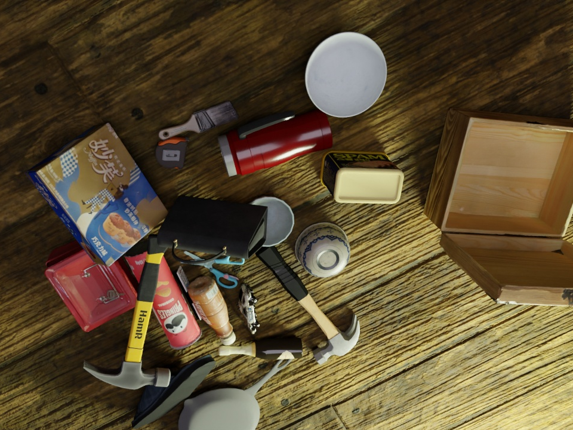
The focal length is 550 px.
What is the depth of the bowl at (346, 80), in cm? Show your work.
Edges: (346, 32), (346, 118)
True span across the line of sight ≈ 15.3 cm
Span in the image = 118 − 32 = 86 px
Depth = focal length × true span ÷ span in the image = 550 × 15.3 ÷ 86 = 97.8 cm
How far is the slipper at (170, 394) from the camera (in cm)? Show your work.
Edges: (136, 411), (215, 365)
True span across the line of sight ≈ 20.0 cm
Span in the image = √((215 − 136)² + (411 − 365)²) = 91 px
Depth = focal length × true span ÷ span in the image = 550 × 20.0 ÷ 91 = 120.9 cm
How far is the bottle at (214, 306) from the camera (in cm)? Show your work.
Edges: (197, 277), (229, 345)
True span across the line of sight ≈ 15.7 cm
Span in the image = √((229 − 197)² + (345 − 277)²) = 75 px
Depth = focal length × true span ÷ span in the image = 550 × 15.7 ÷ 75 = 115.1 cm
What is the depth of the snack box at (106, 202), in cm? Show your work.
Edges: (65, 145), (132, 247)
True span across the line of sight ≈ 21.6 cm
Span in the image = √((132 − 65)² + (247 − 145)²) = 122 px
Depth = focal length × true span ÷ span in the image = 550 × 21.6 ÷ 122 = 97.4 cm
